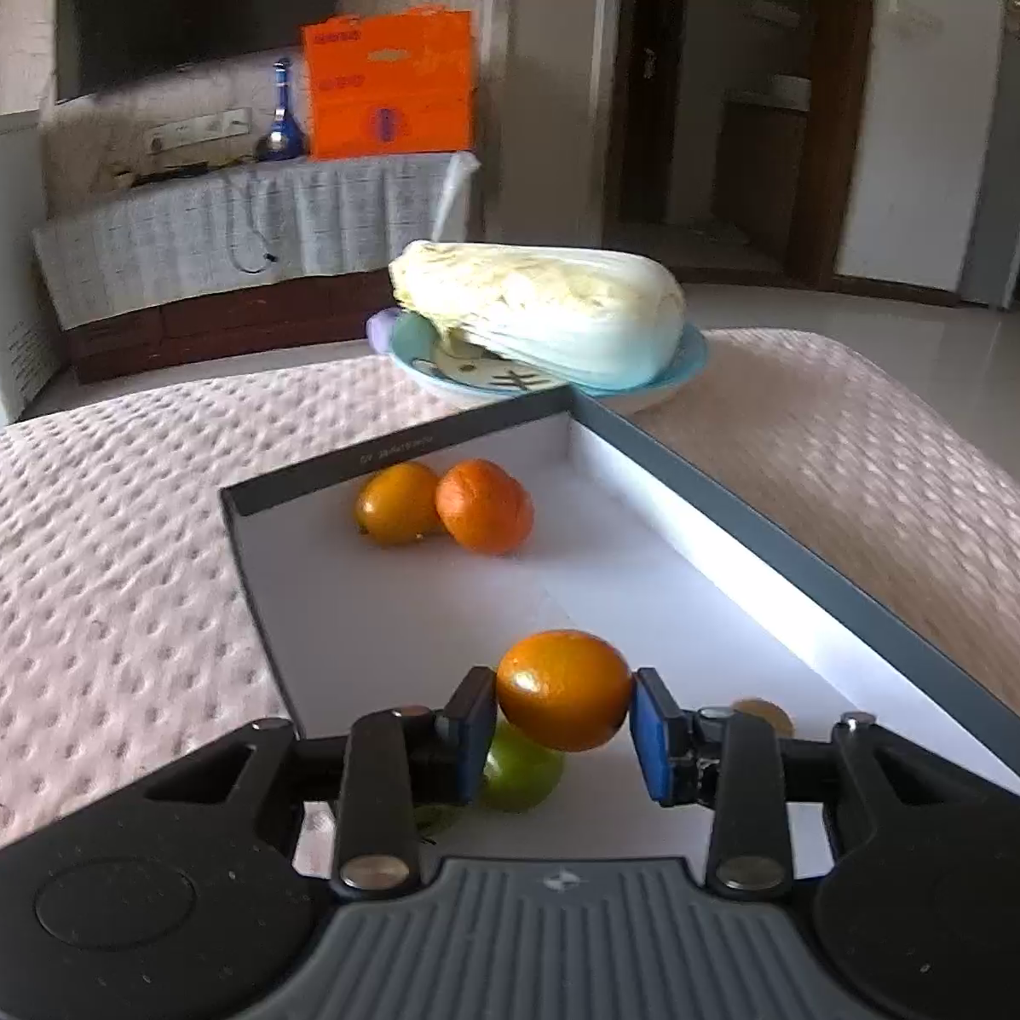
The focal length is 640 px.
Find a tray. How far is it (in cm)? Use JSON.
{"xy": [822, 579], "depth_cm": 21.1}
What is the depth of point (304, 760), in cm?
8.9
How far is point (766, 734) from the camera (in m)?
0.10
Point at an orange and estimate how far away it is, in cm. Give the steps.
Location: (564, 689)
Edge pixels: (564, 630), (564, 751)
Apparent size = 751 - 630 = 121 px
Physical size: about 2.8 cm
Distance from the camera = focal length * physical size / apparent size = 640 * 2.8 / 121 = 14.8 cm
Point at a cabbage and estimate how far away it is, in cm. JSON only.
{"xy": [550, 310], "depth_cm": 34.7}
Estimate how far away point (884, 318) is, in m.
2.23
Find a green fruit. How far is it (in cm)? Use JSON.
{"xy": [524, 772], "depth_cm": 16.5}
